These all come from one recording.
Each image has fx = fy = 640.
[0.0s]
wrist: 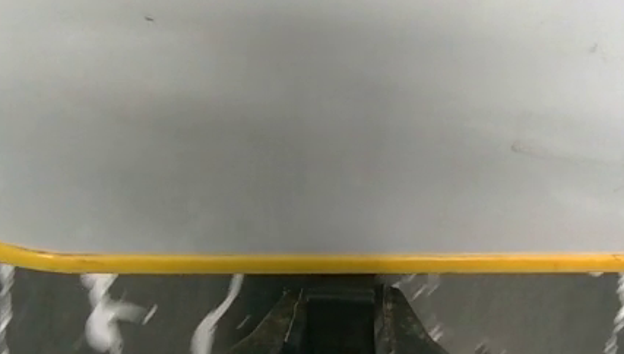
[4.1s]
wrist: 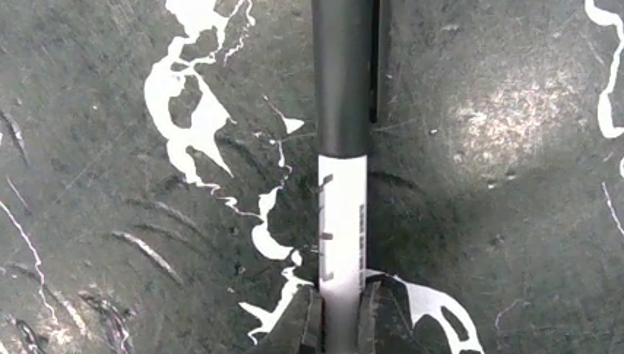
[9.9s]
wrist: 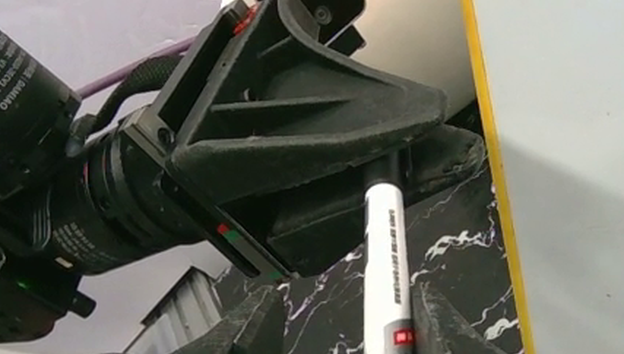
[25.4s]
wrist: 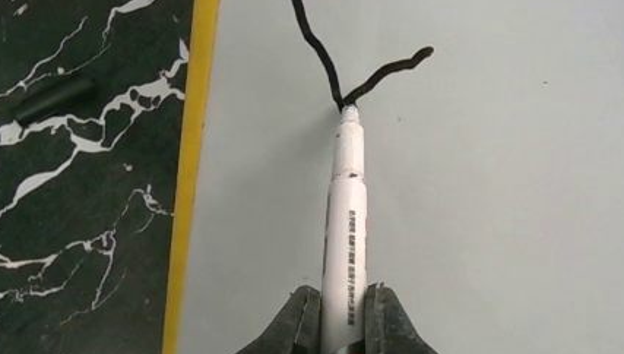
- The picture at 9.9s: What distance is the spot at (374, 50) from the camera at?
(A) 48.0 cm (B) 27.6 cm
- (A)
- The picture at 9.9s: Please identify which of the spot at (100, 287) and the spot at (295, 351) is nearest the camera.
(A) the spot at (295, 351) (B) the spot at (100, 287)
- (A)
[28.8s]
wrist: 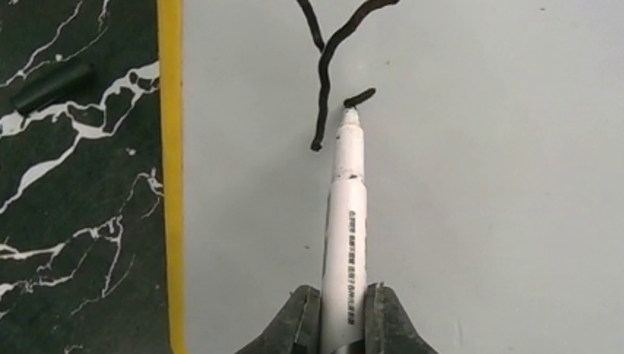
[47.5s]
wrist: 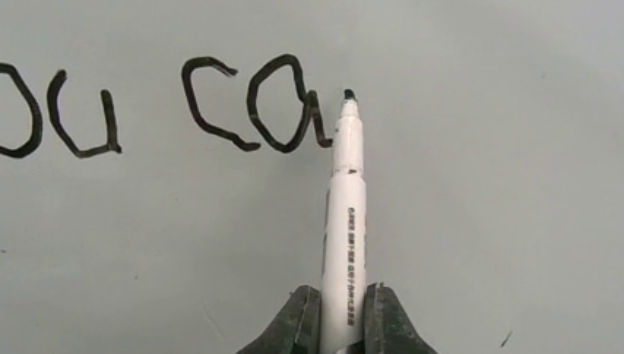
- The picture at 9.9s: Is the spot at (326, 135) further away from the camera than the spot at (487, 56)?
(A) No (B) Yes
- (A)
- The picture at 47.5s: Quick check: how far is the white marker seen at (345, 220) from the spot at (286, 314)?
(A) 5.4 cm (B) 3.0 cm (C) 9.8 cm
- (B)
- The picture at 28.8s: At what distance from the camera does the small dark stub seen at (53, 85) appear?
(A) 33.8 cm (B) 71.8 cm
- (A)
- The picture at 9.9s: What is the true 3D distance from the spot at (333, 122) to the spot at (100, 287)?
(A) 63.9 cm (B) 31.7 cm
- (A)
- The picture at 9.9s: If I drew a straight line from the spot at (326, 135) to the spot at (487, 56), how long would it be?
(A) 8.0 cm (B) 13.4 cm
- (B)
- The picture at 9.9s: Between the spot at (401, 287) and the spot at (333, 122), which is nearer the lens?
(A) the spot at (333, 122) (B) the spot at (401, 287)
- (B)
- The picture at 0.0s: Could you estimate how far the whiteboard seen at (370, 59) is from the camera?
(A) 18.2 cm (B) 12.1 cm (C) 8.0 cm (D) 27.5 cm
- (C)
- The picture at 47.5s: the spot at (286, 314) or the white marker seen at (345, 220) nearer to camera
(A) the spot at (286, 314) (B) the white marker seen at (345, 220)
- (A)
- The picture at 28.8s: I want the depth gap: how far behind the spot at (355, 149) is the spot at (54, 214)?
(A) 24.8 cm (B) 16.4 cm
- (B)
